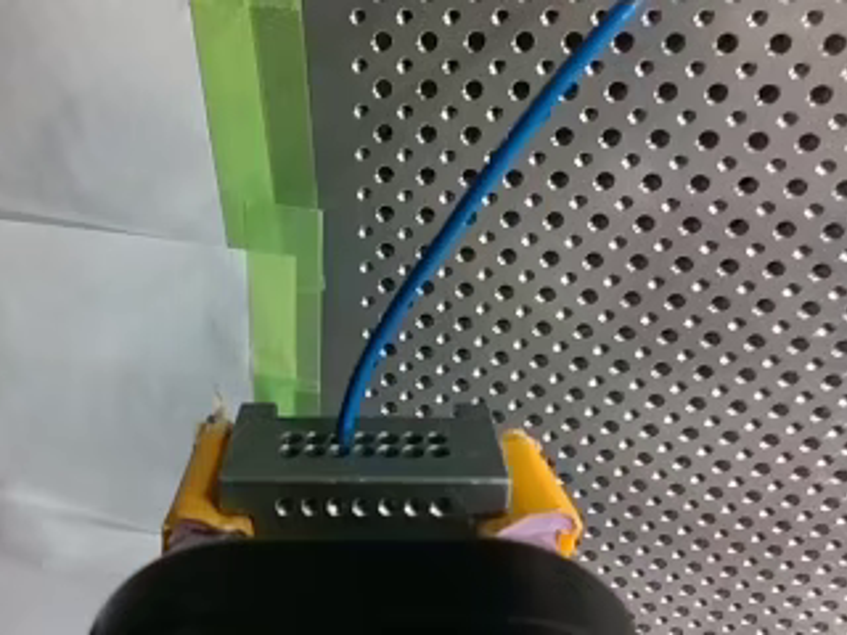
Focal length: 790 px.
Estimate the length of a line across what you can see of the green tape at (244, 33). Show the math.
True size ≈ 5.0 cm
Edges: (222, 210), (317, 199)
Size in the image = √((317 − 222)² + (210 − 199)²) = 96 px
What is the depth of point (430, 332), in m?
0.42
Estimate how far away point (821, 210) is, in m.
0.35
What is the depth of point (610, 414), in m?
0.43
